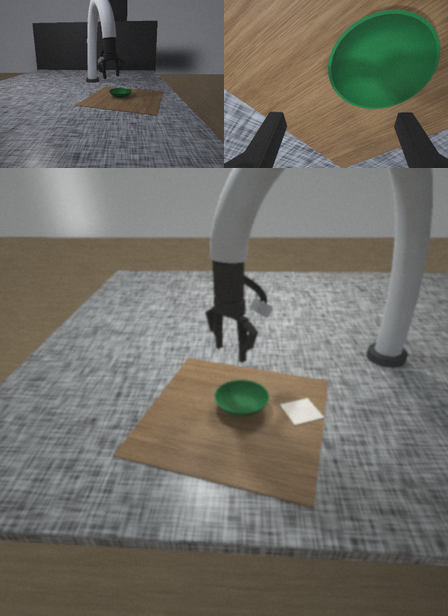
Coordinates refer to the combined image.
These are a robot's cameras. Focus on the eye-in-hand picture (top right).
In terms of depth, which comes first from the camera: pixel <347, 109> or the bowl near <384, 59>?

Weighing pixel <347, 109> against the bowl near <384, 59> for camera distance, the nearer is the bowl near <384, 59>.

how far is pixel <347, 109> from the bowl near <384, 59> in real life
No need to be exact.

Between the bowl near <384, 59> and pixel <347, 109>, the distance is 91 millimetres.

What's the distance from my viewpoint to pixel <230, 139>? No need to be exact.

Pixel <230, 139> is at a depth of 259 millimetres.

